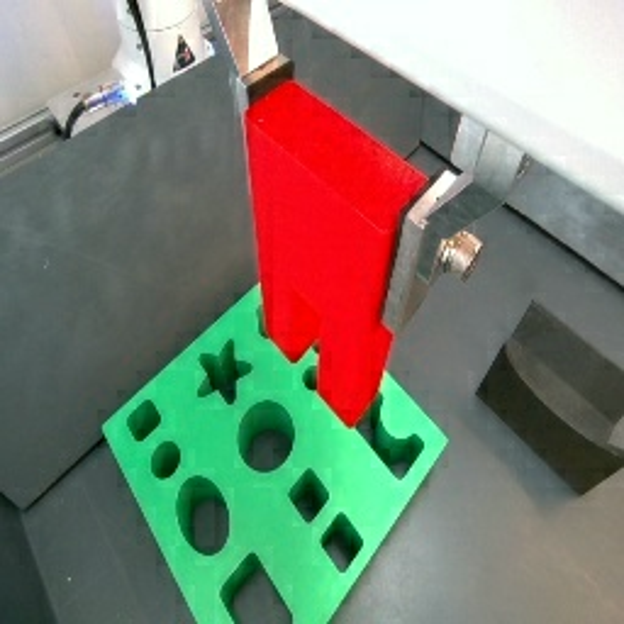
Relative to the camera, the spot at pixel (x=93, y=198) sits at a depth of 343 millimeters.
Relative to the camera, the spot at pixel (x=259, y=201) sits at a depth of 154 millimeters.
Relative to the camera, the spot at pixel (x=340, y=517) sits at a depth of 326 millimeters.
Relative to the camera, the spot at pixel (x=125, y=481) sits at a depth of 384 millimeters.
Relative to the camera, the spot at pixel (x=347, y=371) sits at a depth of 167 millimeters.
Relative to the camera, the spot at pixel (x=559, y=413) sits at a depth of 347 millimeters.
